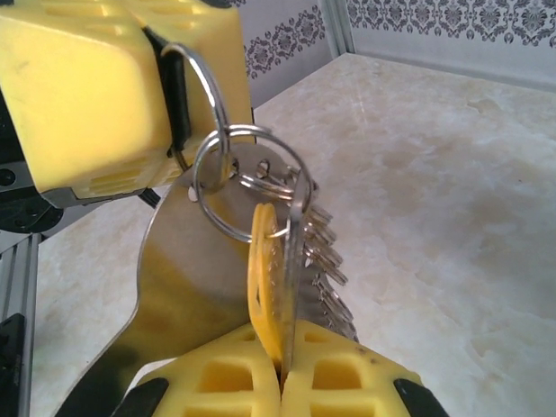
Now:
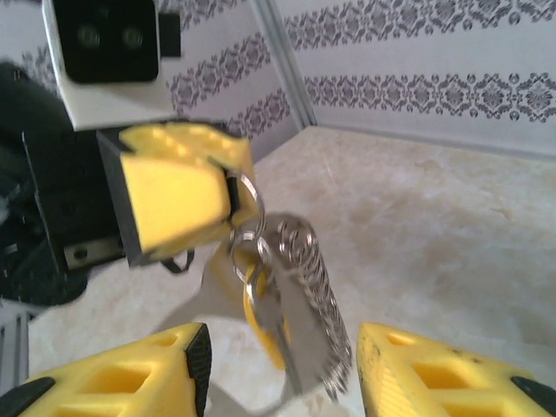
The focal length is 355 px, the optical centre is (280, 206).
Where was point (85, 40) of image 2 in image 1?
moved
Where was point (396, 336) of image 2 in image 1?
on the gripper
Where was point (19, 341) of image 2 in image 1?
[29, 261]
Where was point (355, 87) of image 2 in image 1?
[406, 6]
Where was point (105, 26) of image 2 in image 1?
moved
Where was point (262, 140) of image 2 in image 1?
[291, 66]
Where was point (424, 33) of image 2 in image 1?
out of view
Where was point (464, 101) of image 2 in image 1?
[546, 25]
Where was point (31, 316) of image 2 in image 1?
[43, 236]
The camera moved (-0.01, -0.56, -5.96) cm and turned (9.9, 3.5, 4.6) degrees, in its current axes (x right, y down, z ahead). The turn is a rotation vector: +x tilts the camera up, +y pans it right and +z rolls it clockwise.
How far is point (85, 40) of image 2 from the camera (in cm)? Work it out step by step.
In image 1: it moved, so can't triangulate
Estimated depth: about 15.3 cm
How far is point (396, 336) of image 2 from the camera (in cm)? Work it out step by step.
In image 1: it moves with the camera, so can't triangulate
Estimated depth: about 8.1 cm
